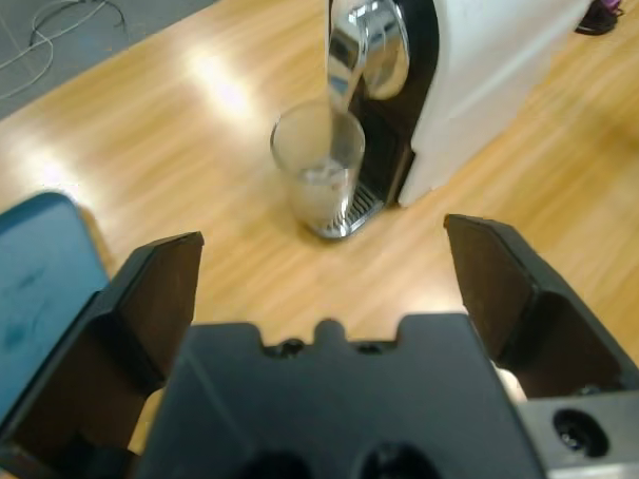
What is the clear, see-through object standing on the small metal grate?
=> A drinking glass
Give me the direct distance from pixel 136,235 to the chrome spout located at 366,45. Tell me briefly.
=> Just about 0.284 metres.
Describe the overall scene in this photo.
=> A dark two-fingered gripper reaches over a light wooden table toward a white and black machine with a shiny metal spout. A clear glass sits on the machine's drip grate, and part of a blue tray-like object shows at the left. A grey floor with some thin cables is visible in the top left corner.
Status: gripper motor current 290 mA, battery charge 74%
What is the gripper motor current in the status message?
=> 290 mA
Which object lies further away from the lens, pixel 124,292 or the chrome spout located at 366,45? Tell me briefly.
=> The farther one is the chrome spout located at 366,45.
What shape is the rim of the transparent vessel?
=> Round
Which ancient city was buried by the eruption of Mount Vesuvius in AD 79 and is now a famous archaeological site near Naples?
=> Pompeii
